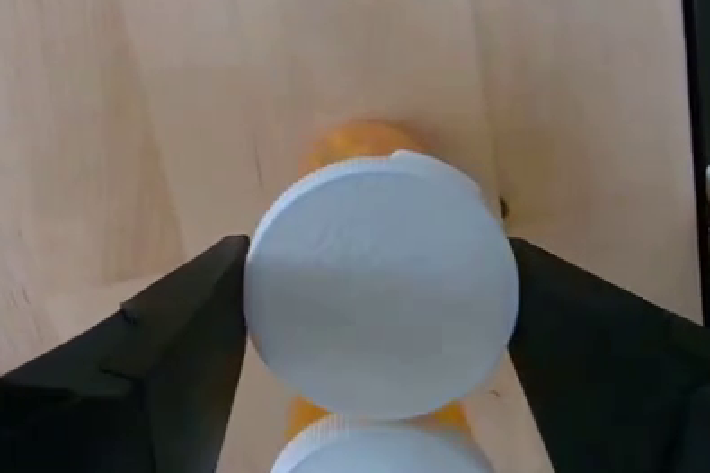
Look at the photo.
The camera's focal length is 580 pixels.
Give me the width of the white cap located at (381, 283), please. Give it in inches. Roughly 1.6 inches.
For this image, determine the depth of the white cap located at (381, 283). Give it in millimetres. Roughly 88 millimetres.
